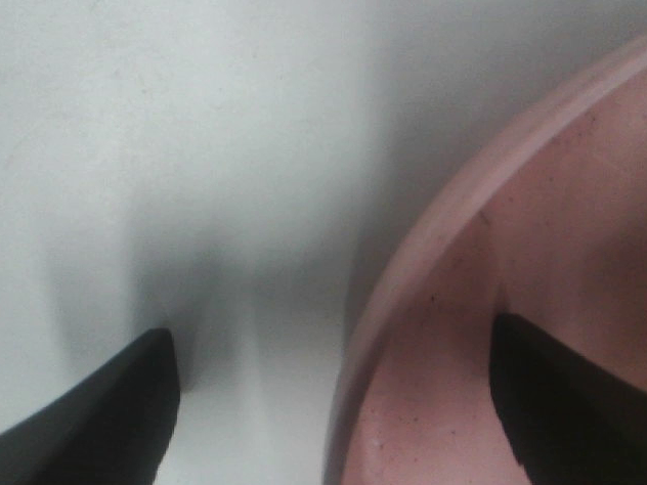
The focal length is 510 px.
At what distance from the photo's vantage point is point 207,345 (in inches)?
5.01

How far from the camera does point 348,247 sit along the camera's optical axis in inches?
4.81

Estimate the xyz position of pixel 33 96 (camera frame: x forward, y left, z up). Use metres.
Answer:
(0.104, 0.059, 0.030)

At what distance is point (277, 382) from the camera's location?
133 millimetres

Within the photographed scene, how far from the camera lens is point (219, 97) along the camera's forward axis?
4.25 inches

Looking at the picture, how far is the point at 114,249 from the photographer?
11.7 centimetres

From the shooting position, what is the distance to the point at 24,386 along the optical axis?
0.413ft

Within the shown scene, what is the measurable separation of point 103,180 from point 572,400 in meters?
0.10

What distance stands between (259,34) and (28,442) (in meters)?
0.08

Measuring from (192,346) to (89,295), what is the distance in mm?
27

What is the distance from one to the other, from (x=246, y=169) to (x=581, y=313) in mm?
85

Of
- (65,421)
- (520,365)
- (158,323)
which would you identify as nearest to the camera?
(65,421)

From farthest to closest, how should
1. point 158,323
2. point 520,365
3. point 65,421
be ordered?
1. point 158,323
2. point 520,365
3. point 65,421

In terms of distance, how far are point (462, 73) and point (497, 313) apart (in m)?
0.06

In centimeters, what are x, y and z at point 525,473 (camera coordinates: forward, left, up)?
(10.1, -3.9, -4.4)

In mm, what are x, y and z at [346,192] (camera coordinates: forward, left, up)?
(118, -5, 11)

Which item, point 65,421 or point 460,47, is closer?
point 65,421

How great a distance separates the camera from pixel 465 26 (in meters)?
0.11

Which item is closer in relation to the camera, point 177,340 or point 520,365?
point 520,365

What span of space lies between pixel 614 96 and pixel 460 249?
0.148 feet

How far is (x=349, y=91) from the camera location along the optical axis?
11.0cm

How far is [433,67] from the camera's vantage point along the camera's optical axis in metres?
0.11
